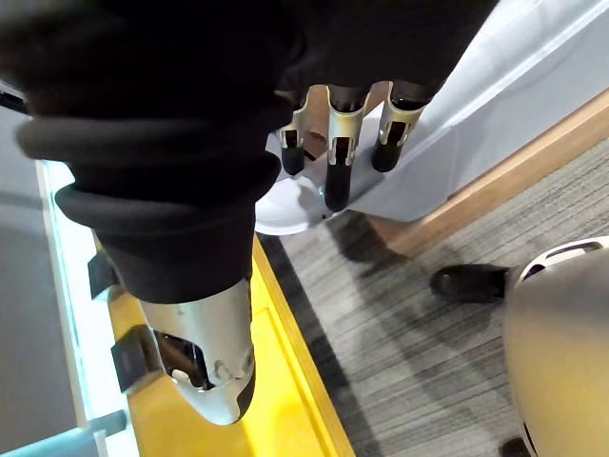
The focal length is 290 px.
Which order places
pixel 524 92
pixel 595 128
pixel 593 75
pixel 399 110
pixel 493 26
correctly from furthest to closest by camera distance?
pixel 595 128, pixel 593 75, pixel 524 92, pixel 493 26, pixel 399 110

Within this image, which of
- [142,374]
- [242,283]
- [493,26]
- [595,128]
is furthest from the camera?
[142,374]

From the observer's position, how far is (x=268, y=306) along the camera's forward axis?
54.3 centimetres

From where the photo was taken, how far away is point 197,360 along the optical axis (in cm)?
7.5

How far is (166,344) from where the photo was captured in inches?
2.94

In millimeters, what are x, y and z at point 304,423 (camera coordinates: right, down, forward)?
(11, 292, 452)

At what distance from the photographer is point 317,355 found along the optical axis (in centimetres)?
68.8

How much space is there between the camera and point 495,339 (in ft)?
1.71

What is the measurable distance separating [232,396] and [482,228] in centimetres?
60.4

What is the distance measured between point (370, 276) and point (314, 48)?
625mm

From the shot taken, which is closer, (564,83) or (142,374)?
(564,83)

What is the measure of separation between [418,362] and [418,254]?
0.711 feet

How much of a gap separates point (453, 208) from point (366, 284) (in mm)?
283

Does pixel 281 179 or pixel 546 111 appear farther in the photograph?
pixel 546 111

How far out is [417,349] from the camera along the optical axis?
0.58m

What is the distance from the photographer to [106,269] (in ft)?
2.43

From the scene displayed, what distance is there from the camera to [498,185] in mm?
414

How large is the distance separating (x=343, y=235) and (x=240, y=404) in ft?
2.05

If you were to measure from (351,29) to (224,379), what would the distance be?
92 millimetres

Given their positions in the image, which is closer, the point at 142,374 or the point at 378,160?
the point at 378,160

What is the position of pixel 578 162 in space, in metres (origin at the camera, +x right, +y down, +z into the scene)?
(0.490, -0.132, 0.498)

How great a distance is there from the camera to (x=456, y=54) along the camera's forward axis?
7.4cm

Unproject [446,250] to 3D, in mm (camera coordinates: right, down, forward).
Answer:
(300, 26, 580)
